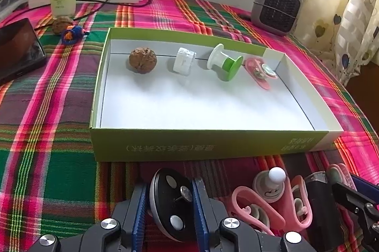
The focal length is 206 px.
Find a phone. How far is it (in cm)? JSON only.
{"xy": [15, 52], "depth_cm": 19.0}
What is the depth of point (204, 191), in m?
0.102
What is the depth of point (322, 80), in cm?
32.1
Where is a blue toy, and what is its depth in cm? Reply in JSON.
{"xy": [68, 30], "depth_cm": 22.1}
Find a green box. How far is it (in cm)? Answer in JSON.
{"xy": [202, 146], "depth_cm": 13.7}
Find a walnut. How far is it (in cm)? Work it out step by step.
Location: (143, 59)
Endpoints: (128, 60), (156, 60)
Size in pixels = 156 - 128 = 28 px
Real size: about 2.8 cm
Depth = focal length * real size / size in pixels = 206 * 2.8 / 28 = 20.6 cm
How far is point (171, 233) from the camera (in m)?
0.098
